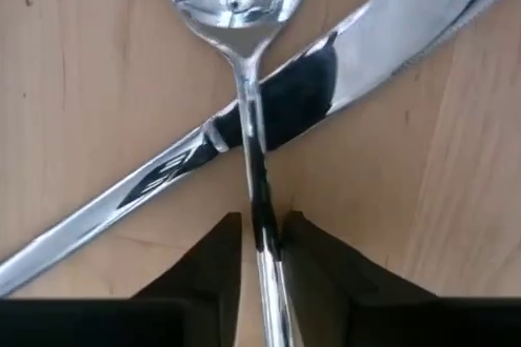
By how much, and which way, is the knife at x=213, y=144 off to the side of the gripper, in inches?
Approximately 0.7 inches to the left.
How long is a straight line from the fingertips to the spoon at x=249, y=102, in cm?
4.1 centimeters from the fingertips.
